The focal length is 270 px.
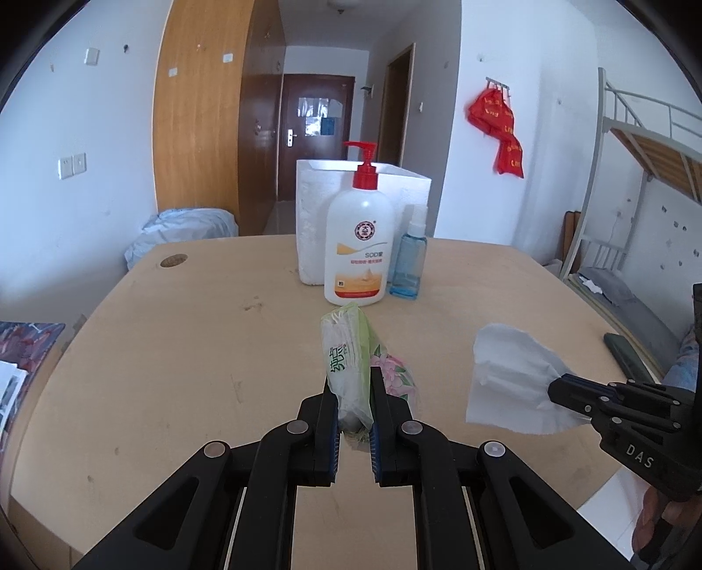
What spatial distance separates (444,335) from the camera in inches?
12.26

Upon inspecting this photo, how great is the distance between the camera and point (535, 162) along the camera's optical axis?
146.5cm

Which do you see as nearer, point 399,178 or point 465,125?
point 399,178

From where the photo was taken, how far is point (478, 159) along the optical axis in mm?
1433

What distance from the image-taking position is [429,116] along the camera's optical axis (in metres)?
1.540

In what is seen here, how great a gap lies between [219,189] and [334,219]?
59.03 inches

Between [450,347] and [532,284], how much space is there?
32.4cm

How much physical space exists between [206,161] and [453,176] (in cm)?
152.7

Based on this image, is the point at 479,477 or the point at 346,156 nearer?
the point at 479,477

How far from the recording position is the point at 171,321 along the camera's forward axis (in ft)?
0.941

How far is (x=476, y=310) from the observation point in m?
0.363

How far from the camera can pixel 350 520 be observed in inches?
5.42

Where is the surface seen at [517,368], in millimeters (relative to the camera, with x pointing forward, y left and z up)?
(151, -109, -41)

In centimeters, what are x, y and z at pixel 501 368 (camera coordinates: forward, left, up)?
(15.0, -9.5, -4.0)

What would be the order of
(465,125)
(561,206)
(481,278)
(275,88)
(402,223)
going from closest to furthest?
(402,223)
(481,278)
(465,125)
(561,206)
(275,88)

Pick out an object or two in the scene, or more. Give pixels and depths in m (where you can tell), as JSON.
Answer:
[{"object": "wooden table", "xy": [198, 333], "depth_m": 0.275}, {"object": "white foam box", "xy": [316, 211], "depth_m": 0.316}, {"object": "blue spray bottle", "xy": [408, 263], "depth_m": 0.350}, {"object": "white lotion pump bottle", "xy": [359, 246], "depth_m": 0.295}, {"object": "bunk bed", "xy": [640, 184]}]

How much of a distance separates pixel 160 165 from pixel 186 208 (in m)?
0.351

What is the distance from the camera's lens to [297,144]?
133.06 inches
